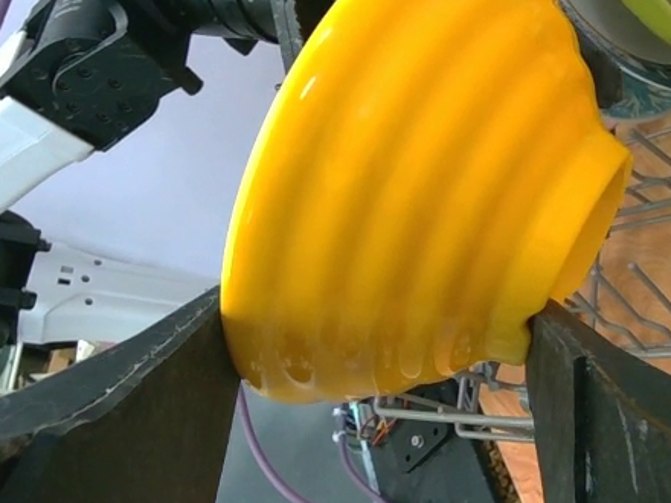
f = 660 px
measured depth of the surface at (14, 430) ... 8 cm
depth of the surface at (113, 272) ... 52 cm
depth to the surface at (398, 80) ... 11 cm
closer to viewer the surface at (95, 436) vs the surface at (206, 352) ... the surface at (95, 436)
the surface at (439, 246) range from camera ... 12 cm
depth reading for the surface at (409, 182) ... 11 cm
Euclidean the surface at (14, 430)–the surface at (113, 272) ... 46 cm
